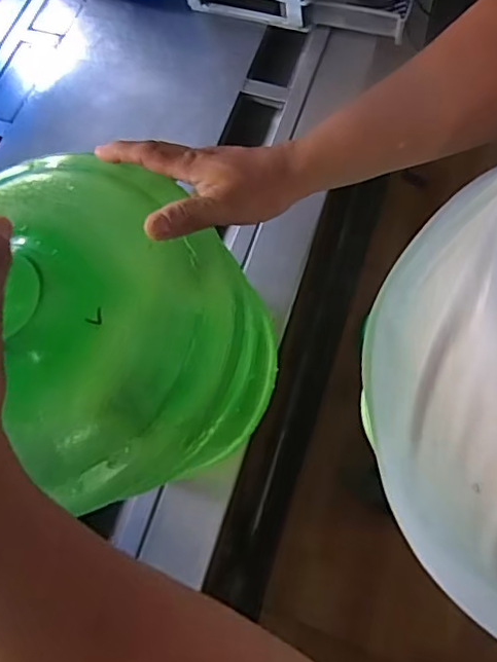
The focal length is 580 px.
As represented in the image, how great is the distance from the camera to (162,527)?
0.838m

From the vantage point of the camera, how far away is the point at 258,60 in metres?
0.900

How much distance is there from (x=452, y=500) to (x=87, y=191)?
0.985 ft

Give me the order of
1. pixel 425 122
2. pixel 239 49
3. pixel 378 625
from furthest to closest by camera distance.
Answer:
pixel 378 625 > pixel 239 49 > pixel 425 122

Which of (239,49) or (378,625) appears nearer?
(239,49)

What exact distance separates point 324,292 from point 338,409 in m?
0.278

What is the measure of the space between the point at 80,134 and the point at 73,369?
61.8 cm

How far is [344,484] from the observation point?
143.4 cm

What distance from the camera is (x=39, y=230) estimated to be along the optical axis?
39.3 centimetres

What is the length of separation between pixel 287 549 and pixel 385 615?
224mm

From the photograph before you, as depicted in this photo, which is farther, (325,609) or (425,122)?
(325,609)

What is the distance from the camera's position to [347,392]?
1.476 m

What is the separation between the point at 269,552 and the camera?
1.367m

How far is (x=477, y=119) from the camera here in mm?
373

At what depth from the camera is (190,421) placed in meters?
0.435

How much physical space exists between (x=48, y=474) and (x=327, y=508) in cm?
110.3

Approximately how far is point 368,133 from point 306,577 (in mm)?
1141

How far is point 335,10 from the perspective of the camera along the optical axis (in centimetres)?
79.9

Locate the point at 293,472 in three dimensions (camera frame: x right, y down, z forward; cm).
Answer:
(11.5, 28.6, 143.5)

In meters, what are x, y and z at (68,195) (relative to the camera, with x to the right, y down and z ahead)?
(-0.123, -0.099, 0.403)

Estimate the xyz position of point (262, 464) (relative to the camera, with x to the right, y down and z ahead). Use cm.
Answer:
(4.5, 26.7, 143.4)

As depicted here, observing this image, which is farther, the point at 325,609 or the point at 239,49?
the point at 325,609

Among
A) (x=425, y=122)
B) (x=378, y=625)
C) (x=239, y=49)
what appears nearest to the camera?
(x=425, y=122)
